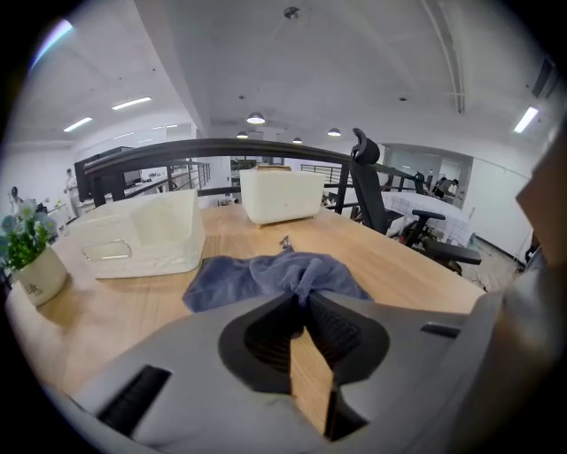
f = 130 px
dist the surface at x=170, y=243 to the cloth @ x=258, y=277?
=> Taking depth into account, the surface at x=170, y=243 and the cloth @ x=258, y=277 are 13.1 centimetres apart.
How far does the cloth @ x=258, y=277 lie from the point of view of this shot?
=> The cloth @ x=258, y=277 sits 15.4 centimetres from the camera.
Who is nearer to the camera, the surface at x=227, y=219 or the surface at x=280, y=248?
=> Out of the surface at x=227, y=219 and the surface at x=280, y=248, closest to the camera is the surface at x=280, y=248.
